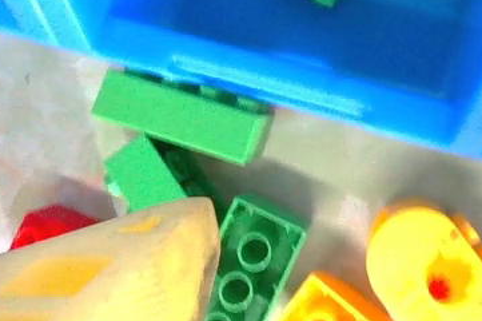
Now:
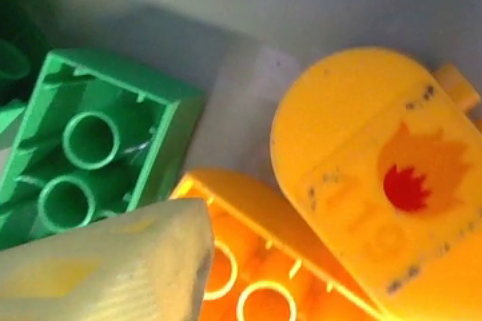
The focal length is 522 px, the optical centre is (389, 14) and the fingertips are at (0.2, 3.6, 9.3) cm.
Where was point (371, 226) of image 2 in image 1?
[421, 310]
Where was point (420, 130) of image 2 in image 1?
[449, 257]
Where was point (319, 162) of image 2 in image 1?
[395, 272]
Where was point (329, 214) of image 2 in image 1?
[398, 302]
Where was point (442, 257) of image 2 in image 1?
out of view
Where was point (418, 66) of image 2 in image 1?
[449, 221]
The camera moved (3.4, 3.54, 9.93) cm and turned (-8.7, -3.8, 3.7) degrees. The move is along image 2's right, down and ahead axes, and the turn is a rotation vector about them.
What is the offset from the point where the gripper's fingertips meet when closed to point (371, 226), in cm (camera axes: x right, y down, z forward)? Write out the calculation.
Same point in image 1: (421, 310)
Lens distortion: small
With the camera's turn undone = (421, 310) rotated by (8.7, 3.8, -3.7) degrees = (468, 211)
Disparity in x = 468 - 371 = 97 px
Pixels from centre = 468 - 389 = 79 px
Depth = (focal length · move right - pixels from centre · move ahead) / disparity = (522 · 3.4 - 79 · 9.93) / 97 = (1774.8 - 784.47) / 97 = 990.33 / 97 = 10.2 cm
Right of the camera = (x - centre x) · depth / focal length = (371 - 389) · 10.2 / 522 = -0.4 cm
Down from the camera = (y - centre y) · depth / focal length = (226 - 14) · 10.2 / 522 = 4.1 cm
From the fingertips = (right, down, depth) - fingertips = (-0.4, 4.1, 10.2) - (0.2, 3.6, 9.3) = (-0.6, 0.5, 0.9) cm
Would the fingertips close on that exact spot? maybe
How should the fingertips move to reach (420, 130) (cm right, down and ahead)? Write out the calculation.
Same point in image 1: (449, 257)
Lens distortion: small
With the camera's turn undone = (449, 257) rotated by (8.7, 3.8, -3.7) degrees = (493, 163)
Disparity in x = 493 - 420 = 73 px
Pixels from centre = 493 - 389 = 104 px
Depth = (focal length · move right - pixels from centre · move ahead) / disparity = (522 · 3.4 - 104 · 9.93) / 73 = (1774.8 - 1032.72) / 73 = 742.08 / 73 = 10.2 cm
Right of the camera = (x - centre x) · depth / focal length = (420 - 389) · 10.2 / 522 = 0.6 cm
Down from the camera = (y - centre y) · depth / focal length = (130 - 14) · 10.2 / 522 = 2.3 cm
From the fingertips = (right, down, depth) - fingertips = (0.6, 2.3, 10.2) - (0.2, 3.6, 9.3) = (0.4, -1.3, 0.9) cm
Would the fingertips close on that exact spot? maybe
